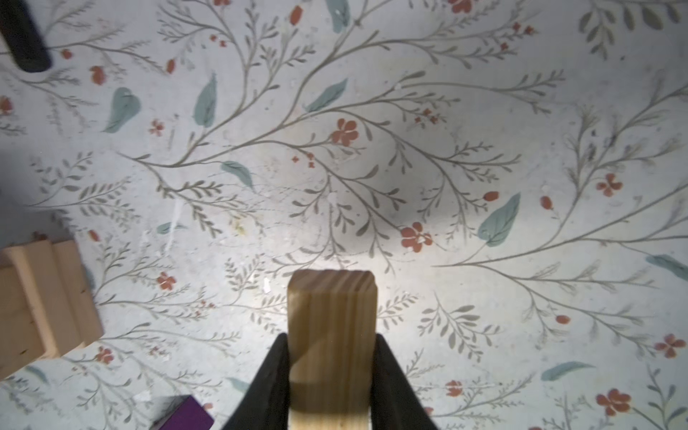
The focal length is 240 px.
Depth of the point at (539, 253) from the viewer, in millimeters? Roughly 147 mm.
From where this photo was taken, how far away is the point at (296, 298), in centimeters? Roughly 7.6 cm.
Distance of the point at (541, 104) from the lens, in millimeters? Roughly 135 mm.
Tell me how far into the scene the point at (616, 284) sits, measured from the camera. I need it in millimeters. Roughly 145 mm.
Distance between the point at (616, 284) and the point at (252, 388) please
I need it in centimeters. Roughly 20.9 cm.
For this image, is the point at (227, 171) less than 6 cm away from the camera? No.
